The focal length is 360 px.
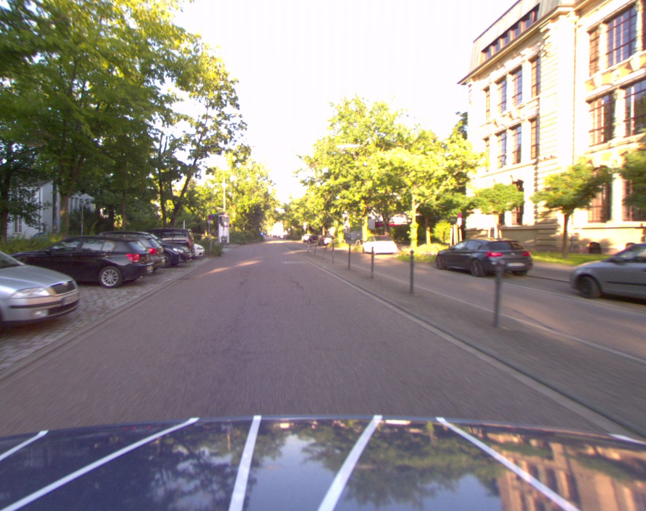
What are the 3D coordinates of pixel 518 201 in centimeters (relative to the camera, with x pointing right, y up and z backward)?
(1245, 371, -2652)

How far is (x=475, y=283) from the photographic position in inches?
519

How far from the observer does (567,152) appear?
2714 centimetres

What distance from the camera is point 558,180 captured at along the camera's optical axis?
20369 millimetres

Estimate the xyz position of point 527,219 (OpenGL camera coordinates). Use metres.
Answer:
(14.85, 2.81, -30.37)

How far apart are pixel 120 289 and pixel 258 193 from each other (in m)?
45.9

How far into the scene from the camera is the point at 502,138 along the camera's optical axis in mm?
33335

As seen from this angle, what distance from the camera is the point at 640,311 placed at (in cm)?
928

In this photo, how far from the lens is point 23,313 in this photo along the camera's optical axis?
4.42 metres

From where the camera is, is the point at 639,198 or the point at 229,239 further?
the point at 229,239

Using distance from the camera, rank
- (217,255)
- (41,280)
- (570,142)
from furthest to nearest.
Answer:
(570,142) → (217,255) → (41,280)

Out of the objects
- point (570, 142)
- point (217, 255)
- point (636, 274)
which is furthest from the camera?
point (570, 142)

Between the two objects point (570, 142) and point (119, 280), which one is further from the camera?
point (570, 142)

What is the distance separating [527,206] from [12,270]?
32435 mm

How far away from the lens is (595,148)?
84.7ft

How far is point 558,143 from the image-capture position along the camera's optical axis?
1068 inches

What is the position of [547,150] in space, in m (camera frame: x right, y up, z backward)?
(15.09, 7.45, -28.01)

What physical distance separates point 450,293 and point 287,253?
1741cm

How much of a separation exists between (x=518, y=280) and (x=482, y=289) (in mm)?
3125

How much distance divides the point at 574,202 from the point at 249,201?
43.3 m

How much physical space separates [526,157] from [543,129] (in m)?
2.40

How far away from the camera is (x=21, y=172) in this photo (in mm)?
19040
